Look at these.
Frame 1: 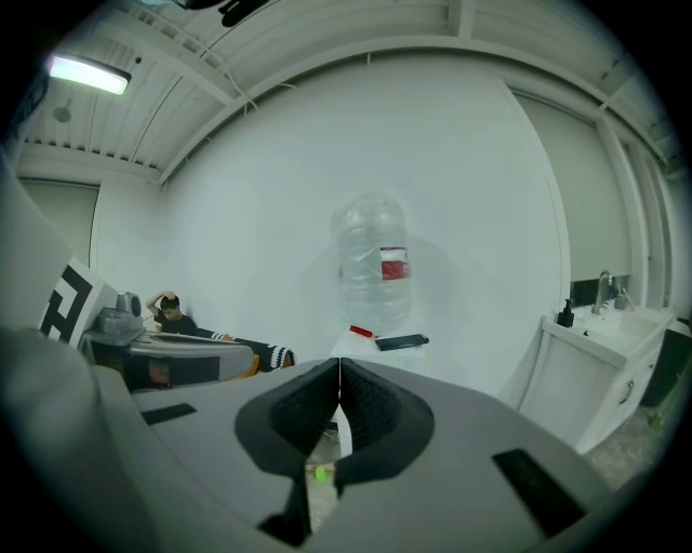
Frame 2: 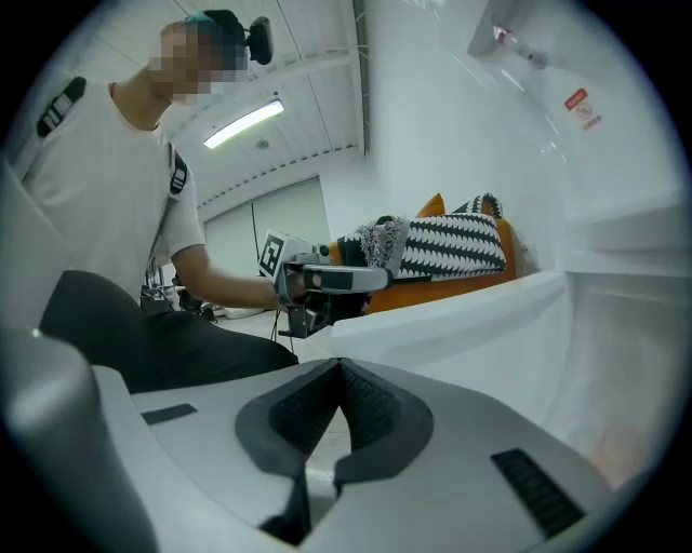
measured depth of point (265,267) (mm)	227
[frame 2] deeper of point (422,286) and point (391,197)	point (391,197)
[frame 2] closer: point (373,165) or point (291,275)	point (291,275)
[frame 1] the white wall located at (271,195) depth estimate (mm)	944
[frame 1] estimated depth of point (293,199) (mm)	893
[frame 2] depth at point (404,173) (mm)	1377
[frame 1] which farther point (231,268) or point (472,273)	point (231,268)
